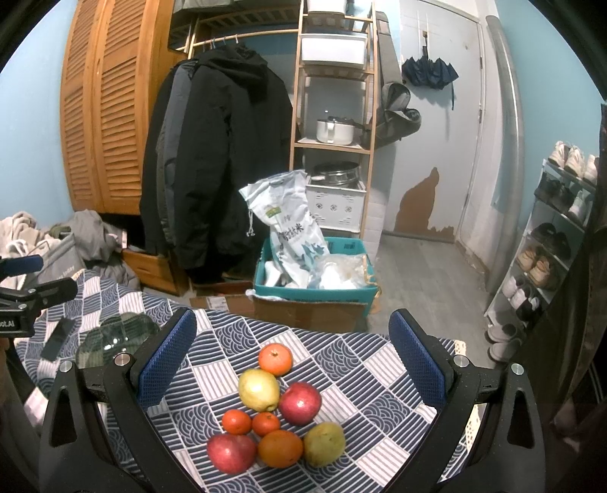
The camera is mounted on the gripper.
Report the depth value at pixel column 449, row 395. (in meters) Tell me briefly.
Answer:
Pixel column 449, row 395 is at a depth of 0.050 meters.
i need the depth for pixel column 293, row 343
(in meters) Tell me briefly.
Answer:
In this image, the depth of pixel column 293, row 343 is roughly 0.437 meters.
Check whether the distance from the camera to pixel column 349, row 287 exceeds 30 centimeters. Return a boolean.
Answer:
true
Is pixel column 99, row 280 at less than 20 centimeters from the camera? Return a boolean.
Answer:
false
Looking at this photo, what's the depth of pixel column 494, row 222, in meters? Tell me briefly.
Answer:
From the lens, pixel column 494, row 222 is about 1.192 meters away.
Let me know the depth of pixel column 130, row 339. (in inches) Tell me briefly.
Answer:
The camera is separated from pixel column 130, row 339 by 16.2 inches.
